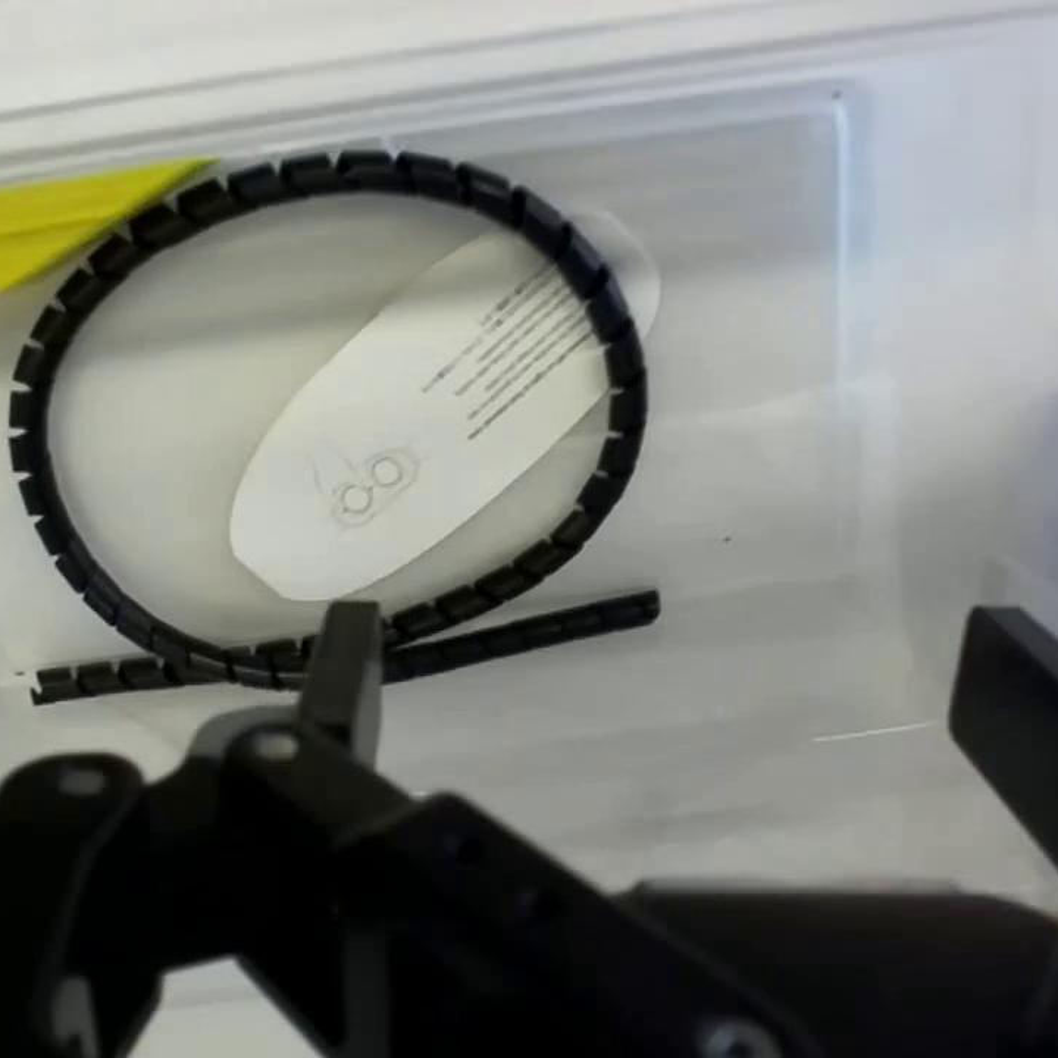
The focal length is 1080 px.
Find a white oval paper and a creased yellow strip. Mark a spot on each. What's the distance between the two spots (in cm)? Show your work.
White oval paper: at (410, 426), depth ≈ 30.8 cm
Creased yellow strip: at (52, 222), depth ≈ 25.3 cm
Gap across the image ≈ 9.2 cm
Depth gap = 30.8 − 25.3 = 5.5 cm
Straight-line distance = √(gap across the image² + depth gap²) = √(9.2² + 5.5²) = 10.7 cm
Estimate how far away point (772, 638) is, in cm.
34.5
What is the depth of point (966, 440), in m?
0.301
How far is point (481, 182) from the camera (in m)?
0.267
